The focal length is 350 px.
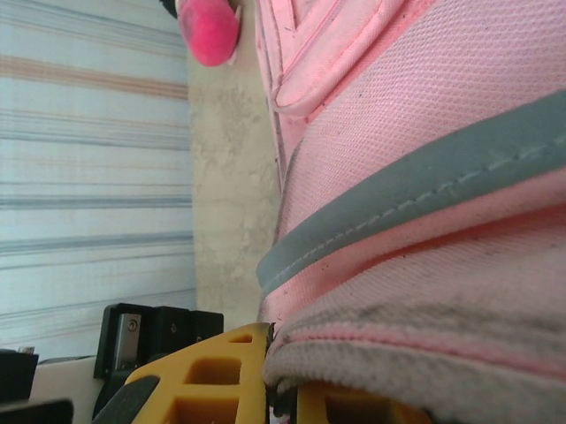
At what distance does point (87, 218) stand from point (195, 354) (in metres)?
0.618

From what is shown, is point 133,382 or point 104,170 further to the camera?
point 104,170

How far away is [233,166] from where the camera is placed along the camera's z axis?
1.577 ft

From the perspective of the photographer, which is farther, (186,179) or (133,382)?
(186,179)

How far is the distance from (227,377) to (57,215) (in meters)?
0.622

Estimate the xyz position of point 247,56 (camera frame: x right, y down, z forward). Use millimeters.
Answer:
(-47, -192, 428)

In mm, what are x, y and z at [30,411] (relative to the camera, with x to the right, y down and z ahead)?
(-122, 96, 165)

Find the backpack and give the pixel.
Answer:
[398, 177]

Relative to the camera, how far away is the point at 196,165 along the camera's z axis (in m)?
0.614

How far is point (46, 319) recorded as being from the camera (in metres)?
0.561

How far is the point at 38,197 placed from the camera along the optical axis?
559 millimetres

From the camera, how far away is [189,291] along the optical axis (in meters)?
0.681

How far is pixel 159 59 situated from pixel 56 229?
0.362m

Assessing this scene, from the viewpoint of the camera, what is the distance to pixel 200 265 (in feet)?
2.054

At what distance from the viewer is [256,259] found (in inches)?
16.76

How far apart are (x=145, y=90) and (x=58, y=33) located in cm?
15.5

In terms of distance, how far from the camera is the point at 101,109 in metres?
0.609
